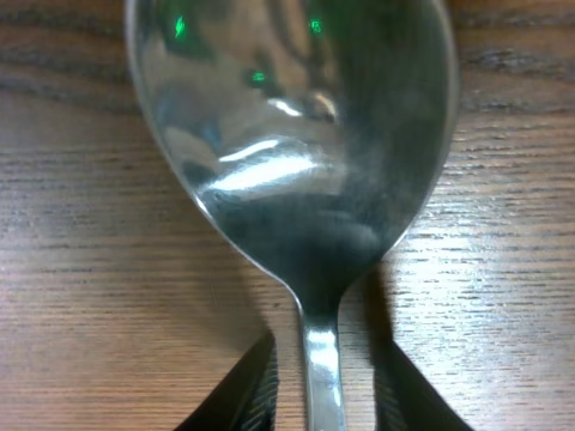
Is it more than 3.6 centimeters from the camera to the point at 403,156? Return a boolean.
true
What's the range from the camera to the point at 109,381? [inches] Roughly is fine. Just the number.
4
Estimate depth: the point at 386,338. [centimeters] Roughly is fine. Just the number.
9
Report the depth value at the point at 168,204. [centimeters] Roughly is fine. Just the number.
8
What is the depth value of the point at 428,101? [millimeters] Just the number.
61
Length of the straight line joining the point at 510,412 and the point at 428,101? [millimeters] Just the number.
93
